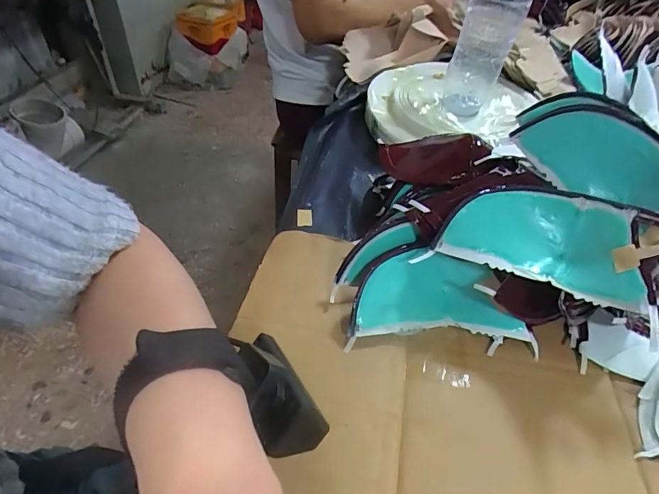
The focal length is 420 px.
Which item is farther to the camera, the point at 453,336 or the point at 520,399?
the point at 453,336

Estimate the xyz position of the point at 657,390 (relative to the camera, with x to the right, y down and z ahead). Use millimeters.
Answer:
(243, 107, 300)

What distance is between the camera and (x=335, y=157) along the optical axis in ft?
1.669

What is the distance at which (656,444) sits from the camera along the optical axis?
27.6 centimetres

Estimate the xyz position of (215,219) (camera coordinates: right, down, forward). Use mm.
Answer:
(-414, -99, 1560)

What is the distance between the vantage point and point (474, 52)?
1.714ft

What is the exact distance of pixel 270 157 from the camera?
178.8 cm

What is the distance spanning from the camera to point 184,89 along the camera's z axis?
2.258 m

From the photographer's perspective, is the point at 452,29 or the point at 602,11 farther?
the point at 602,11

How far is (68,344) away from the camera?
1.132 meters

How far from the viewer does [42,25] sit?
175.3 cm

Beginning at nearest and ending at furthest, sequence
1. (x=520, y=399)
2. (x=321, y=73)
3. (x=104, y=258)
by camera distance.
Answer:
1. (x=104, y=258)
2. (x=520, y=399)
3. (x=321, y=73)

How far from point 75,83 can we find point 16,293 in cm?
205.5

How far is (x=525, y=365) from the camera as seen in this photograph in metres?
0.326

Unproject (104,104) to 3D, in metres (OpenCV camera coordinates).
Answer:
(-1.006, -0.640, 1.930)

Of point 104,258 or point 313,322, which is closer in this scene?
point 104,258

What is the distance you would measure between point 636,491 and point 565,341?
0.365 feet

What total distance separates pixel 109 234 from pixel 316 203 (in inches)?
9.32

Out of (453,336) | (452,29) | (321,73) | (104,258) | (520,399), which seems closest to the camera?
(104,258)

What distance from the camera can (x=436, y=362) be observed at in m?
0.326

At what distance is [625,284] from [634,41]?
736mm

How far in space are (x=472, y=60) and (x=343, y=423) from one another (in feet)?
1.531

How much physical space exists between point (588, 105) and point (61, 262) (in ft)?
1.198
